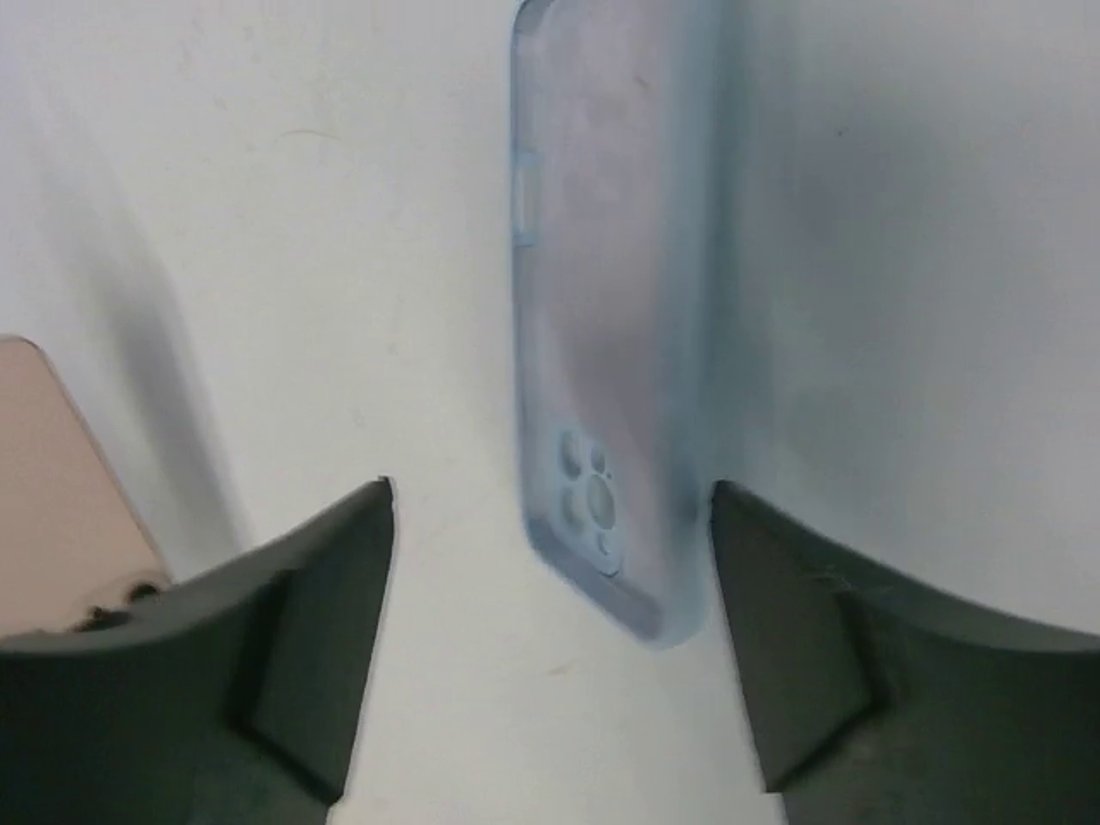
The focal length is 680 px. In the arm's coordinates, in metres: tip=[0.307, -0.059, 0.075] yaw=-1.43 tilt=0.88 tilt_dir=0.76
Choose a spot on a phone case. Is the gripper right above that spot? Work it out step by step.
Phone case: at (619, 344)
Spot straight below the gripper: (636, 455)
Offset right in the image ~ -0.005 m
Offset up in the image ~ 0.030 m
Image right, in the arm's axes = (cos(yaw), sin(yaw)) = (cos(-1.43), sin(-1.43)) = (0.140, -0.990)
Image up, in the arm's axes = (-sin(yaw), cos(yaw)) = (0.990, 0.140)
Move = offset right * image right + offset up * image up = -0.005 * (0.140, -0.990) + 0.030 * (0.990, 0.140) = (0.029, 0.009) m
New position = tip + move = (0.307, -0.059) + (0.029, 0.009) = (0.336, -0.050) m
Length of the move = sqrt(0.029**2 + 0.009**2) = 0.030 m
Lined up (within 0.02 m)? 0.030 >= 0.02, so no
